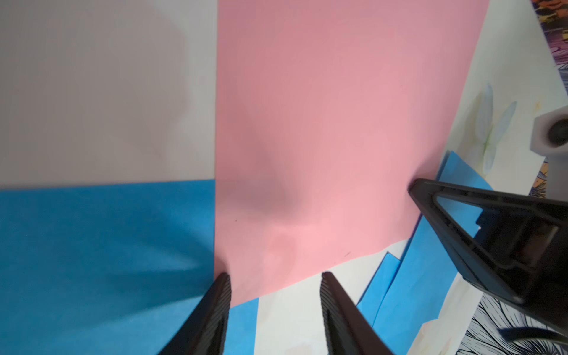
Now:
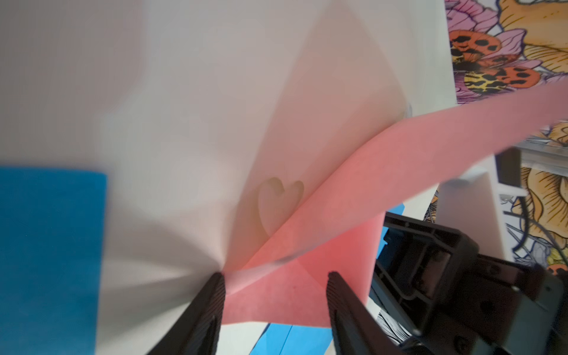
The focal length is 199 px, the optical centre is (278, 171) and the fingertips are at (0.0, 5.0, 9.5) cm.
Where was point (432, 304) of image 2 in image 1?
[536, 274]
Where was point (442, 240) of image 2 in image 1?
[547, 213]
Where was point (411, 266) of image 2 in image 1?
[509, 239]
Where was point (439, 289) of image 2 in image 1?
[545, 260]
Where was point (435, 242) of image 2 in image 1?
[537, 215]
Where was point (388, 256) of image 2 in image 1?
[483, 234]
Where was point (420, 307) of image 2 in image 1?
[521, 276]
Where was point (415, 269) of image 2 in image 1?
[514, 242]
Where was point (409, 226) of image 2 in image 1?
[503, 200]
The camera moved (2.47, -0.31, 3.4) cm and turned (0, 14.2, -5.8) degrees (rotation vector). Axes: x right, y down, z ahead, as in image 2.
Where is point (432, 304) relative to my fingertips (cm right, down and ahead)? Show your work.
Match in image 1: (536, 274)
Lens distortion: small
Without the rotation = (536, 274) rotated by (0, -14.2, 5.8) degrees = (426, 269)
Disparity in y = 269 - 304 = -35 px
Pixels from centre = 269 - 171 = 98 px
Depth = (focal length * move down - pixels from centre * move ahead) / disparity = (199 * (-0.31) - 98 * 3.4) / (-35) = (-61.69 - 333.2) / (-35) = -394.89 / (-35) = 11.3 cm
Right of the camera ~ 8.8 cm
Down from the camera ~ 7.1 cm
From the fingertips = (right, down, depth) - fingertips = (8.8, 7.1, 11.3) - (0.0, 5.0, 9.5) = (8.8, 2.1, 1.8) cm
Would closing now pinch that exact spot? no
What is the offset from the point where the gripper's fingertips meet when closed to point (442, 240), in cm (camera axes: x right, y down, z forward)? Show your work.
Match in image 1: (547, 213)
Lens distortion: small, but non-square pixels can throw off triangulation
Estimated depth ~ 13.3 cm
Right of the camera ~ 11.0 cm
Down from the camera ~ 4.3 cm
From the fingertips = (right, down, depth) - fingertips = (11.0, 4.3, 13.3) - (0.0, 5.0, 9.5) = (11.0, -0.7, 3.8) cm
Would closing now pinch that exact spot? no
